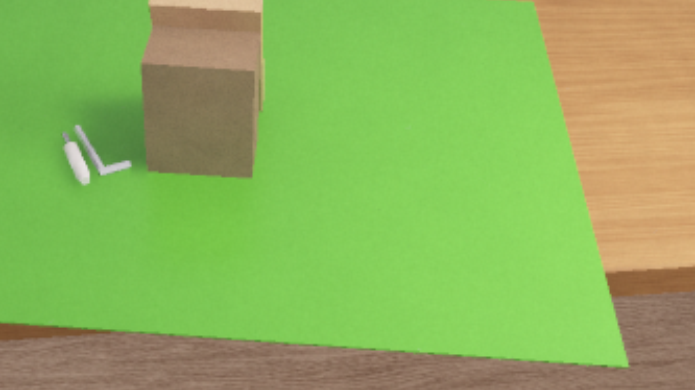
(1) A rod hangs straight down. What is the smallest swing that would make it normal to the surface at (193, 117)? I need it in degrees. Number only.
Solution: 90
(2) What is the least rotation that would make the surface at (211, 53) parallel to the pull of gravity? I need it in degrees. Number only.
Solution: 90
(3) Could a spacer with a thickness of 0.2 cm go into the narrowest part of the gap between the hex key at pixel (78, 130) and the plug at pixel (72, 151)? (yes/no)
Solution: Yes
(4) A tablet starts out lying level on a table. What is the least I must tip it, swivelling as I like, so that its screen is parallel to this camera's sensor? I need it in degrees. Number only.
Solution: 50
